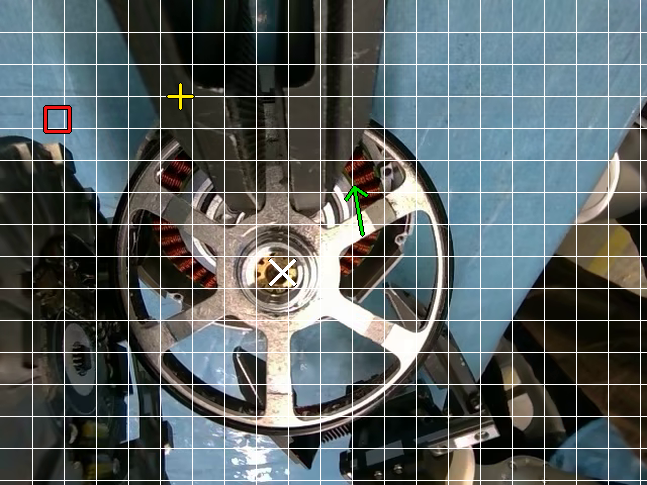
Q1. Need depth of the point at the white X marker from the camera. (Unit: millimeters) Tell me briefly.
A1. 97 millimeters.

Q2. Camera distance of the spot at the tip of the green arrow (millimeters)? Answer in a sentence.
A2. It's roughly 115 millimeters from the lens.

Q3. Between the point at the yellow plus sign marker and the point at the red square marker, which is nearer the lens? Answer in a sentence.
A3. The point at the yellow plus sign marker sits closer.

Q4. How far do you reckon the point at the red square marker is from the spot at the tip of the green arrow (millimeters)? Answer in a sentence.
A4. My estimate is 111 millimeters.

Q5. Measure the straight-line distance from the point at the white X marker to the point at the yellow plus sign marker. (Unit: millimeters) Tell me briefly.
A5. About 48 millimeters apart.

